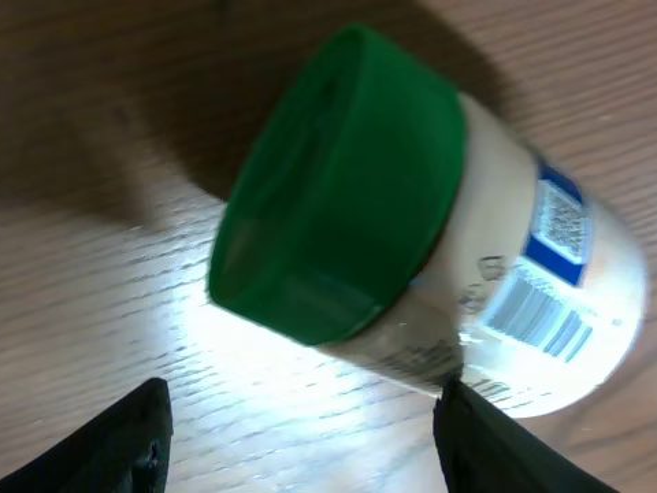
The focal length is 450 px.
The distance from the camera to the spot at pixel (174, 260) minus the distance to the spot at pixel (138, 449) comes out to 48 millimeters.
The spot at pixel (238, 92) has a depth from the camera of 119 millimeters.
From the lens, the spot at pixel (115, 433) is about 73 millimeters away.
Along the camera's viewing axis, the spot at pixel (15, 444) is 137 millimeters out.
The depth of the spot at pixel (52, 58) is 104 millimeters.
